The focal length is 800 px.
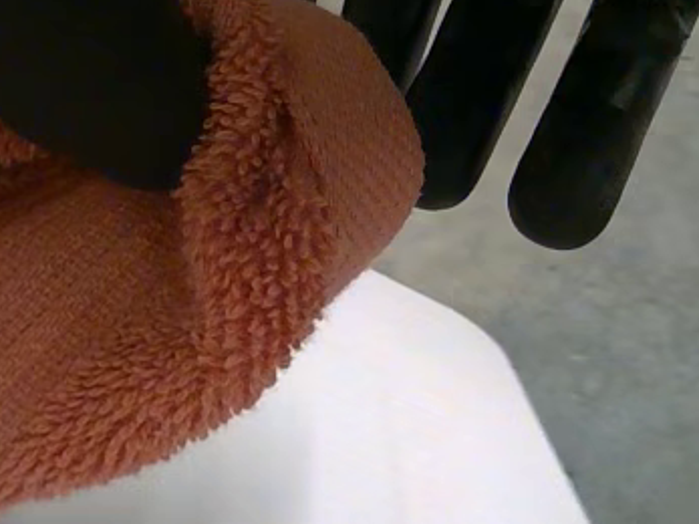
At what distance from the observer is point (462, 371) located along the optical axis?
0.523m

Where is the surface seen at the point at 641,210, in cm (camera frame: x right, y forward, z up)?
(22.6, 62.4, 4.0)

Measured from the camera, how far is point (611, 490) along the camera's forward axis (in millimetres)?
726

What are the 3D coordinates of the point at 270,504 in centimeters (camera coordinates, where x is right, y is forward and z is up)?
(-2.9, 29.5, -8.9)

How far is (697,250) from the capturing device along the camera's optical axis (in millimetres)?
640

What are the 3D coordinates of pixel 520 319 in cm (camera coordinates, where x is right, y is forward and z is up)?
(13.8, 65.4, -4.6)

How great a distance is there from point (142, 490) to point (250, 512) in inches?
1.61

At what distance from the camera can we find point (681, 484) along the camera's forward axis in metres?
0.727

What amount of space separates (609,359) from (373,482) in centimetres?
38.7

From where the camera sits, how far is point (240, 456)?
0.312 meters

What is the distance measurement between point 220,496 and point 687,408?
0.532 metres

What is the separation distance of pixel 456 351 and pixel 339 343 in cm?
12.6

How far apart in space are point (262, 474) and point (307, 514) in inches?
0.90

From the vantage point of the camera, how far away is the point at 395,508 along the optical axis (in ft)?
1.108

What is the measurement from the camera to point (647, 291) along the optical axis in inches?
25.65

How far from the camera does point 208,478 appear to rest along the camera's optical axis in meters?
0.289

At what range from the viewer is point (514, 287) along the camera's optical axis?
25.28 inches

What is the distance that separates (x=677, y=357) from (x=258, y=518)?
1.631 feet
